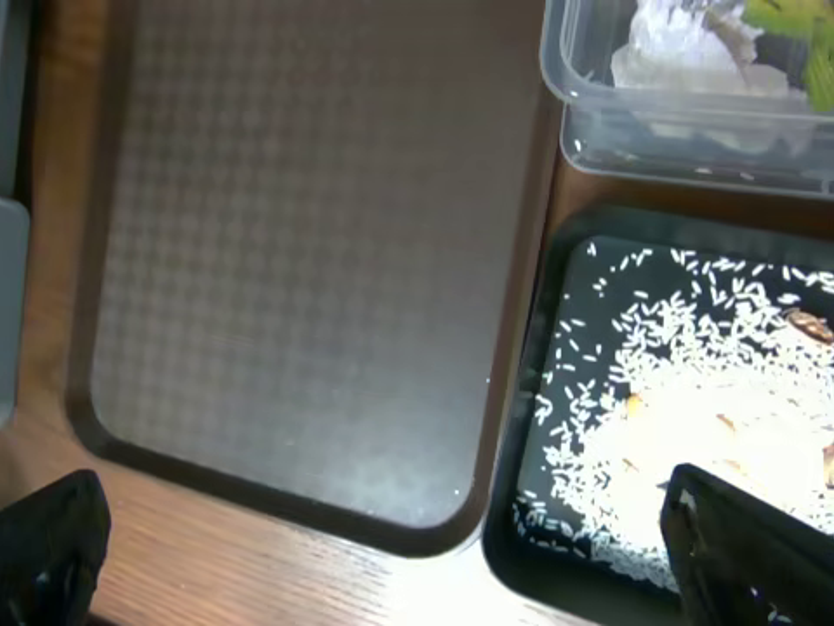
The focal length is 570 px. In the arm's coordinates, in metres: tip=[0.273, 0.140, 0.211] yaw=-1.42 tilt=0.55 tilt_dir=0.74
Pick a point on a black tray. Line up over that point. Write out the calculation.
Black tray: at (586, 520)
Where the gripper would land: (505, 386)
Offset right in the image ≈ 0.040 m
Offset up in the image ≈ -0.068 m
Image right, in the arm's axes = (cos(yaw), sin(yaw)) = (cos(-1.42), sin(-1.42)) = (0.150, -0.989)
Image up, in the arm's axes = (-sin(yaw), cos(yaw)) = (0.989, 0.150)
Move = offset right × image right + offset up × image up = 0.040 × (0.150, -0.989) + (-0.068) × (0.989, 0.150) = (-0.061, -0.050) m
New position = tip + move = (0.273, 0.140) + (-0.061, -0.050) = (0.212, 0.090) m
Length of the move = √((-0.061)² + (-0.050)²) = 0.079 m
Already lined up (within 0.02 m)? 0.079 ≥ 0.02, so no
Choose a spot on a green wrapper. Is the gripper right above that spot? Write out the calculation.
Green wrapper: at (805, 35)
Where the gripper would land: (505, 386)
Offset right in the image ≈ 0.095 m
Offset up in the image ≈ 0.115 m
Image right, in the arm's axes = (cos(yaw), sin(yaw)) = (cos(-1.42), sin(-1.42)) = (0.150, -0.989)
Image up, in the arm's axes = (-sin(yaw), cos(yaw)) = (0.989, 0.150)
Move = offset right × image right + offset up × image up = 0.095 × (0.150, -0.989) + 0.115 × (0.989, 0.150) = (0.128, -0.077) m
New position = tip + move = (0.273, 0.140) + (0.128, -0.077) = (0.401, 0.063) m
Length of the move = √(0.128² + (-0.077)²) = 0.149 m
Lined up (within 0.02 m)? 0.149 ≥ 0.02, so no
